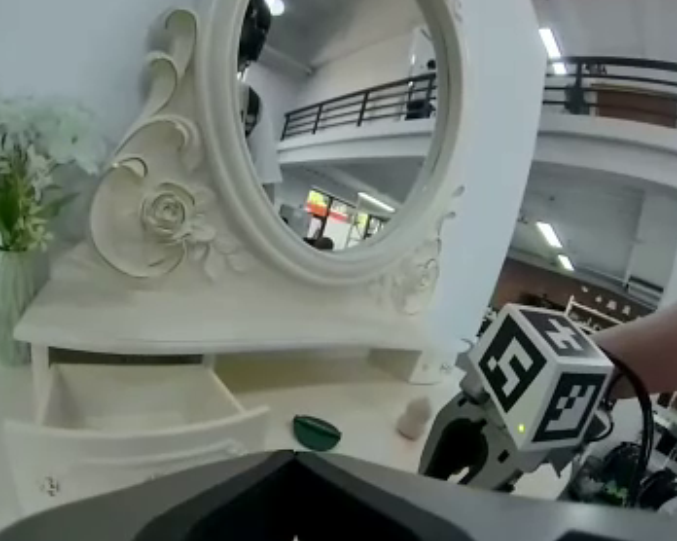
In camera coordinates, the spot at pixel column 37, row 265 has a depth of 0.210 m.
In camera coordinates, the spot at pixel column 353, row 96 has a depth of 4.703 m.
In camera coordinates, the spot at pixel column 267, row 327 has a depth of 0.330 m.
